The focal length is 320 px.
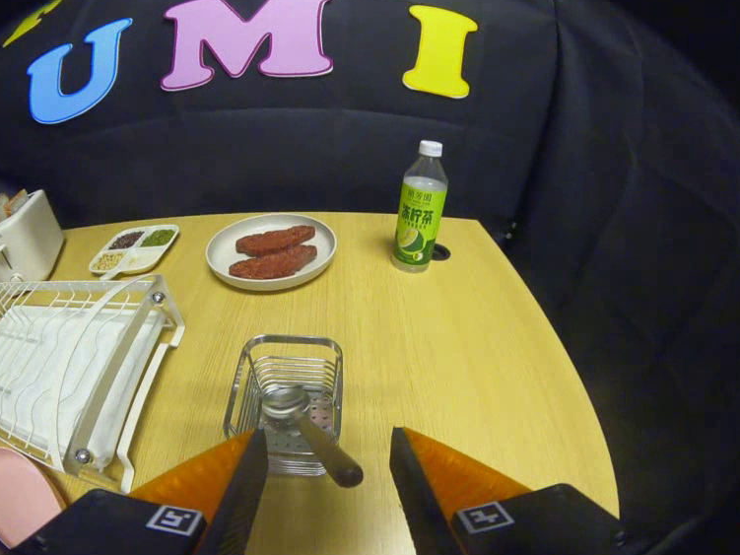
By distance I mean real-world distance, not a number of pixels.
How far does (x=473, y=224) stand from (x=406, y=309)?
0.341 metres

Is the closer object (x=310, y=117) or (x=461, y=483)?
(x=461, y=483)

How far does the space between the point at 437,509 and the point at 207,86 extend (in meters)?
0.739

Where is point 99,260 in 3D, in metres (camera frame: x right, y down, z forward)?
(-0.475, -0.049, 0.424)

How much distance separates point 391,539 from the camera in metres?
0.168

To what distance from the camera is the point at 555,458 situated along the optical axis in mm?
235

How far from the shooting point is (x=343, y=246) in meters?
0.528

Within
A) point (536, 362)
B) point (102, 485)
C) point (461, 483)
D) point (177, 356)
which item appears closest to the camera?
point (461, 483)

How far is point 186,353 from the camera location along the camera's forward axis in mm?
310

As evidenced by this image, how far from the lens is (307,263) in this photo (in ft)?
1.530

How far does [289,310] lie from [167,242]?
0.295m

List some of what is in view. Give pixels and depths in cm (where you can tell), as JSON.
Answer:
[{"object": "metal spoon", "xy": [308, 425]}, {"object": "divided snack tray", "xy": [134, 248], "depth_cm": 45.7}, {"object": "pink plate", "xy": [9, 493]}, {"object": "wire basket", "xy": [285, 372]}, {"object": "wooden table", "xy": [464, 372], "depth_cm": 33.2}, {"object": "green-labelled bottle", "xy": [420, 210], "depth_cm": 42.1}]

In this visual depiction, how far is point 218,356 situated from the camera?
1.033 ft

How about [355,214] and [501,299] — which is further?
[355,214]

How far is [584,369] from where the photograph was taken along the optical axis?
0.691 meters

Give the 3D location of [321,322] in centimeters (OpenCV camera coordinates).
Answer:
(-5.7, 6.2, 37.8)

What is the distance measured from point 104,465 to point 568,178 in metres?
1.015

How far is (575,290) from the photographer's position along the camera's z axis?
71.4cm
